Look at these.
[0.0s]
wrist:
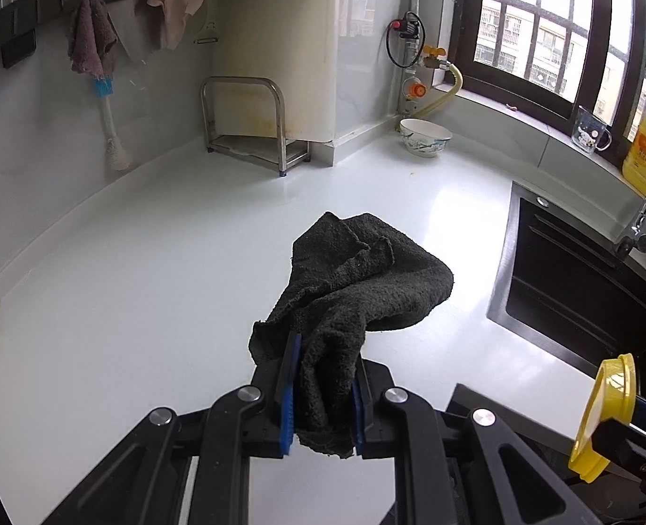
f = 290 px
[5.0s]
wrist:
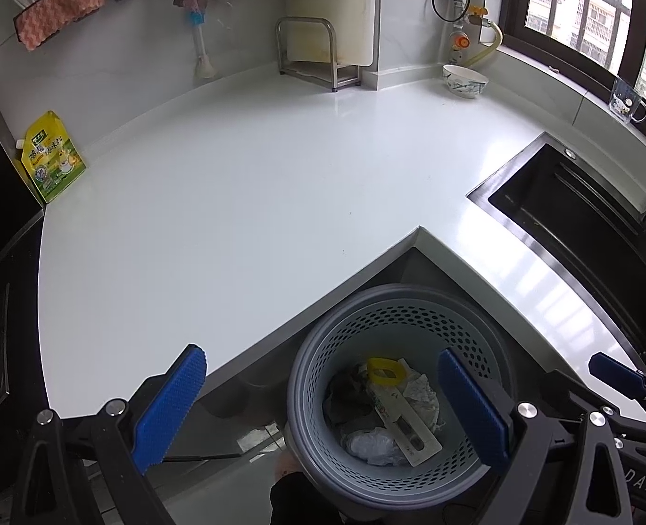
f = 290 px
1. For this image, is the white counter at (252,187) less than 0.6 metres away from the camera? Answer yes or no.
Yes.
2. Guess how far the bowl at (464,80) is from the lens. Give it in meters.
~0.501 metres.
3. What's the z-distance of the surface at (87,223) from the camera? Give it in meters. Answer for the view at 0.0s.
~0.379 metres.
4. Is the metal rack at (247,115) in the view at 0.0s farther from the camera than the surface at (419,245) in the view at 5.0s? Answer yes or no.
Yes.
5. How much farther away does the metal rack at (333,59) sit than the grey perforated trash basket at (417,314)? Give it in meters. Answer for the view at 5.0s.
~0.104 metres.
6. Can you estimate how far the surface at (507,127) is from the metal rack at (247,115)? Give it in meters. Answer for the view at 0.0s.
~0.577 metres.
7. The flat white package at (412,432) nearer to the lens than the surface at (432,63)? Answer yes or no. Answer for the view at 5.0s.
Yes.
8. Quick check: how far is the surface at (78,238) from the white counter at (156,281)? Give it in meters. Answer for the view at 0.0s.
~0.223 metres.
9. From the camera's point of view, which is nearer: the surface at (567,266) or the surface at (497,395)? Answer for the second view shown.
The surface at (497,395).
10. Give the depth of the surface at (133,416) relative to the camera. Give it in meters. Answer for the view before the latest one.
~0.192 metres.
